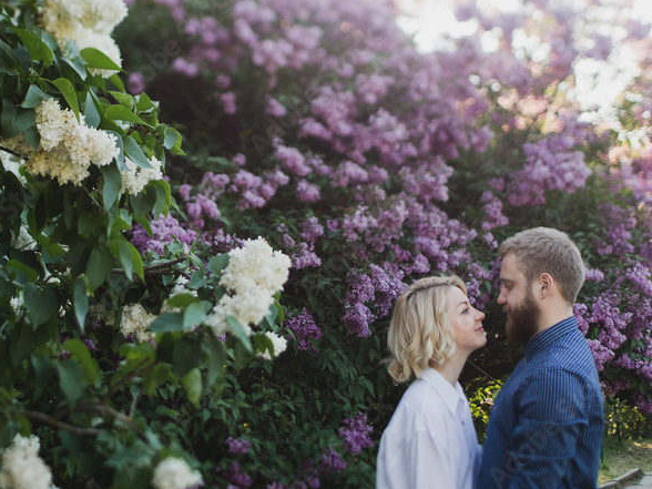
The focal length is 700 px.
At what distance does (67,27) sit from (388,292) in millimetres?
1866

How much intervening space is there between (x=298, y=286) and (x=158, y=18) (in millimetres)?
2647

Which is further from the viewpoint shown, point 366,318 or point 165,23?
point 165,23

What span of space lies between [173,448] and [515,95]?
4150mm

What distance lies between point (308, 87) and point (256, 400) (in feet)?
7.94

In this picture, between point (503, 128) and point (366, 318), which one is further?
point (503, 128)

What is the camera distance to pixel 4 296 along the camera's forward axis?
6.37 ft

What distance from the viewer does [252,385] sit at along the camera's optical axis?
305 cm

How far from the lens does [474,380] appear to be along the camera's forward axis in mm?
3910

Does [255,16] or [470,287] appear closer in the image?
[470,287]

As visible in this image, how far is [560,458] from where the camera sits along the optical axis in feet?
5.63

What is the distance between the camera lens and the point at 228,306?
172 cm

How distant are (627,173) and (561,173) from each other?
2.52 ft

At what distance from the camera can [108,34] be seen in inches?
87.7

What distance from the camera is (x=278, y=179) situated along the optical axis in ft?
12.3

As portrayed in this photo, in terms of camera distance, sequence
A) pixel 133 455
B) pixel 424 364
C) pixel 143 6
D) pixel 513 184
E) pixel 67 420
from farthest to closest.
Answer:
pixel 143 6 → pixel 513 184 → pixel 67 420 → pixel 424 364 → pixel 133 455

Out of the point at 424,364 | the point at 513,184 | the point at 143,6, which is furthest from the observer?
the point at 143,6

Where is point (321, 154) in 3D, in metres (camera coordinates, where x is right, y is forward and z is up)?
(-0.04, 4.24, 0.54)

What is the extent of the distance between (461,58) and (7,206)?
3503 mm

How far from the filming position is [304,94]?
467 cm

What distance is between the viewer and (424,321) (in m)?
2.07

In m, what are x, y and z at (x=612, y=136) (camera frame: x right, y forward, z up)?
(1.89, 4.97, 0.71)

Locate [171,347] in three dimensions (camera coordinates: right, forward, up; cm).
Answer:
(-39, 171, -26)
